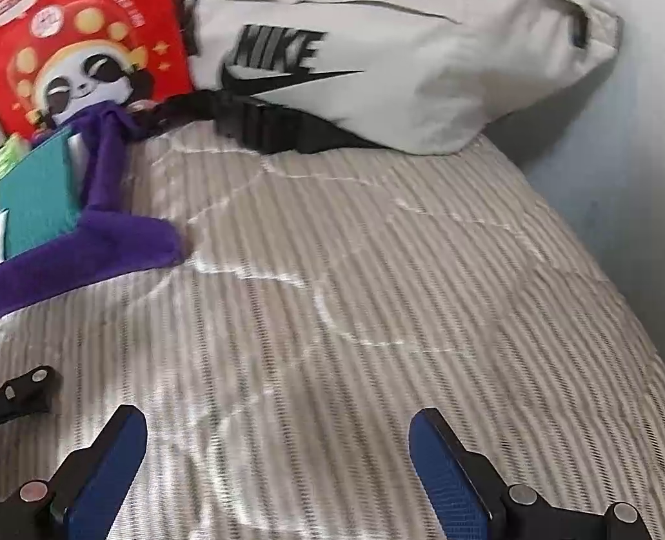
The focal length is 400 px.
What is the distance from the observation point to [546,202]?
0.906 ft

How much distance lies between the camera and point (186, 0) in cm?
30.0

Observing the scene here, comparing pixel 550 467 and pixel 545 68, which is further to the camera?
pixel 545 68

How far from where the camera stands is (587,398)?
173 millimetres

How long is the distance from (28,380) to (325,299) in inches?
7.05

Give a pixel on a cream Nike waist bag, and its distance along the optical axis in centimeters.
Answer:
(400,55), 24.7 centimeters

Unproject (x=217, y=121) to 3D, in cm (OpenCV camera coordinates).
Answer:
(-10.2, -13.9, 33.8)

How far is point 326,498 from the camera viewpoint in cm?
15.0

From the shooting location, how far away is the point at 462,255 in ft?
0.79

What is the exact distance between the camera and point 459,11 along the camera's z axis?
0.711 ft

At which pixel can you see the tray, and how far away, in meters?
(129, 242), 0.227 meters

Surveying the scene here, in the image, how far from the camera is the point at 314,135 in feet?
1.03

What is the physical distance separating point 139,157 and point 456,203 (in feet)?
0.93

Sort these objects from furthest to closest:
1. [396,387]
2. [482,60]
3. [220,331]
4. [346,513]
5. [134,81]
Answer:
[134,81], [482,60], [220,331], [396,387], [346,513]

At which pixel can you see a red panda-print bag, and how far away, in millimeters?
[64, 29], 270 millimeters

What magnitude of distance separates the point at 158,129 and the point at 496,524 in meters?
0.42

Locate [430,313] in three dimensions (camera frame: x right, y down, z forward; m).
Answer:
(0.054, 0.023, 0.211)

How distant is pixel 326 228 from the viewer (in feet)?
0.84

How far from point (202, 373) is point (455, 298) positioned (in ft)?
0.47

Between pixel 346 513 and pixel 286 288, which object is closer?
pixel 346 513
